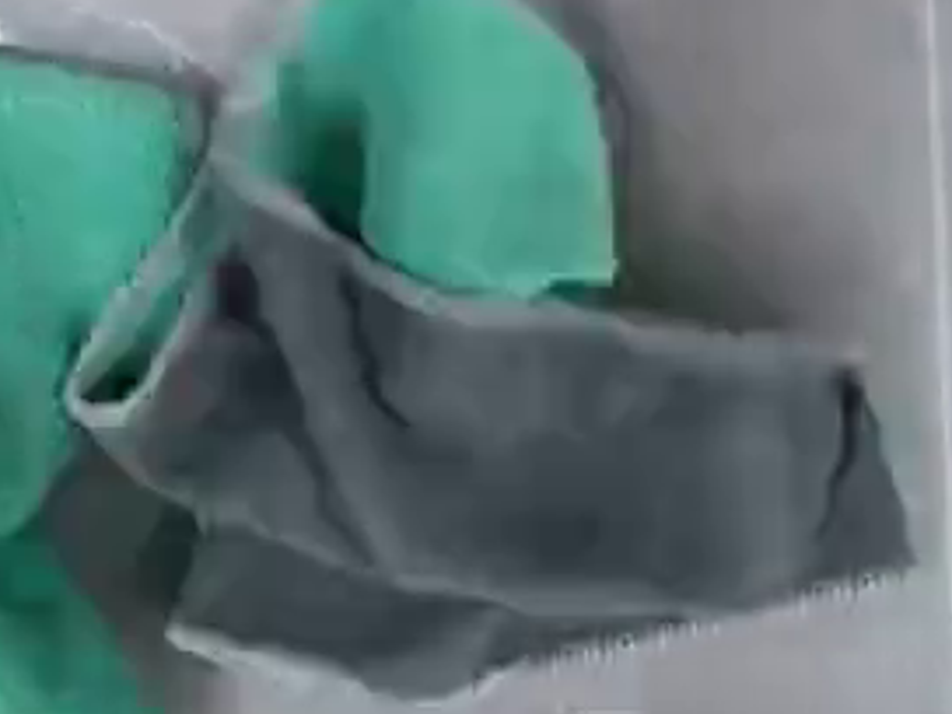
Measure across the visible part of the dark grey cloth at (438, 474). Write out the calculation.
Actual size ≈ 14.9 cm
Opposite edges: (81, 363), (813, 591)
Size in pixels = sqrt((813 - 81)^2 + (591 - 363)^2) = 767 px
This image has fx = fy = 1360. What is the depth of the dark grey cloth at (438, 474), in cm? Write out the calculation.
Distance from the camera = focal length * actual size / size in pixels = 1360 * 14.9 / 767 = 26.4 cm
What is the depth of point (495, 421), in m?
0.259
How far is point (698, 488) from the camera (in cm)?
25.9
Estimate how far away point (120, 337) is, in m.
0.264
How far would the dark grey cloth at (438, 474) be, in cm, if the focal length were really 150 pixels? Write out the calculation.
Distance from the camera = focal length * actual size / size in pixels = 150 * 14.9 / 767 = 2.9 cm
